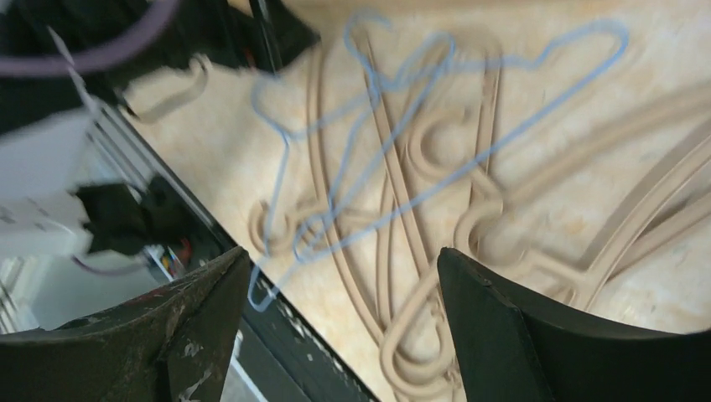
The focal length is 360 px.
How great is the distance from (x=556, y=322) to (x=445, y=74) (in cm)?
35.5

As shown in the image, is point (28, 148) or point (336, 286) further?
point (28, 148)

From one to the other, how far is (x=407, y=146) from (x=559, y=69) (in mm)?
160

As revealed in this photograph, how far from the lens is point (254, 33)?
323 millimetres

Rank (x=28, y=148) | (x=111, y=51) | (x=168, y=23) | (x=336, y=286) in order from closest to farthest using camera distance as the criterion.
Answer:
1. (x=111, y=51)
2. (x=168, y=23)
3. (x=336, y=286)
4. (x=28, y=148)

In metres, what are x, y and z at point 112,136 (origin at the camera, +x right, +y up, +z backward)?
(-0.438, 0.122, -0.648)

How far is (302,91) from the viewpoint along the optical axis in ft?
1.535

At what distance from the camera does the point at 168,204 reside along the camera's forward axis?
1.809 ft

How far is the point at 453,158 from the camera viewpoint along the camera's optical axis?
379 millimetres

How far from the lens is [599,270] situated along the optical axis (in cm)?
30.4

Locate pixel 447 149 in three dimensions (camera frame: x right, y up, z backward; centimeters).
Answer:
(9.6, 5.7, -38.2)

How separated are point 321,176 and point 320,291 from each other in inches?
5.57

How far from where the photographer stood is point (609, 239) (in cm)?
31.7

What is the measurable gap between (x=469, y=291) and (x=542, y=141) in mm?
285

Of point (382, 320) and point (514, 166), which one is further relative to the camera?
point (382, 320)

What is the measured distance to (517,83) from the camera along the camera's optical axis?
1.162ft

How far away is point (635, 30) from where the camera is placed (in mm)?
313
